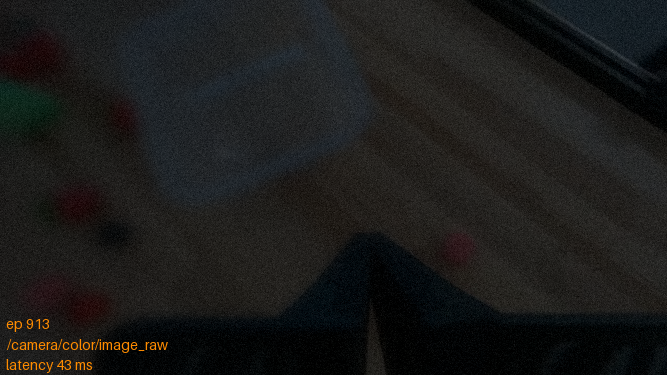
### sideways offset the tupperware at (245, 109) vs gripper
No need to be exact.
left: 4 inches

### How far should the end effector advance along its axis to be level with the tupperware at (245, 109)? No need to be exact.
9 inches

